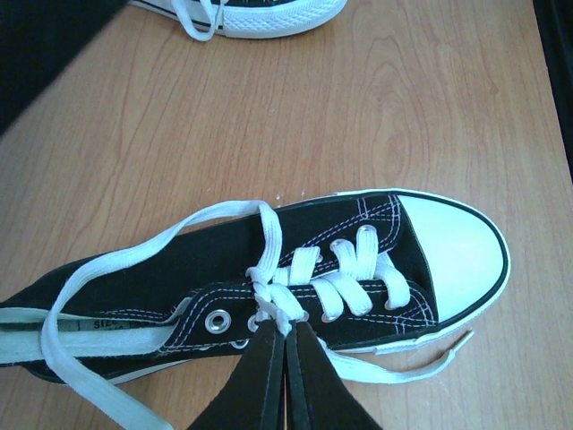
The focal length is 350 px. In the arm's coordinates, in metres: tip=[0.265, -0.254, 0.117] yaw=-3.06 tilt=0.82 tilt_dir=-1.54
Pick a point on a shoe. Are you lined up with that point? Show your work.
Shoe: pixel (231, 18)
Spot straight below the gripper: (285, 343)
Error right in the image ≈ -0.036 m
Error up in the image ≈ 0.231 m
Image right, in the arm's axes = (cos(yaw), sin(yaw)) = (cos(-3.06), sin(-3.06)) = (-0.997, -0.082)
Image up, in the arm's axes = (-sin(yaw), cos(yaw)) = (0.082, -0.997)
Move = error right × image right + error up × image up = -0.036 × (-0.997, -0.082) + 0.231 × (0.082, -0.997) = (0.055, -0.227) m
Target = tip + move = (0.265, -0.254) + (0.055, -0.227) = (0.320, -0.481) m
Length of the move = √(0.055² + (-0.227)²) = 0.234 m
Lined up (within 0.02 m)? 0.234 ≥ 0.02, so no
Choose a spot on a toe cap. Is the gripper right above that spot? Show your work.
Toe cap: pixel (464, 251)
Spot straight below the gripper: (285, 343)
Error right in the image ≈ 0.094 m
Error up in the image ≈ 0.047 m
Image right, in the arm's axes = (cos(yaw), sin(yaw)) = (cos(-3.06), sin(-3.06)) = (-0.997, -0.082)
Image up, in the arm's axes = (-sin(yaw), cos(yaw)) = (0.082, -0.997)
Move = error right × image right + error up × image up = 0.094 × (-0.997, -0.082) + 0.047 × (0.082, -0.997) = (-0.090, -0.055) m
Target = tip + move = (0.265, -0.254) + (-0.090, -0.055) = (0.175, -0.309) m
Length of the move = √((-0.090)² + (-0.055)²) = 0.105 m
Lined up (within 0.02 m)? 0.105 ≥ 0.02, so no
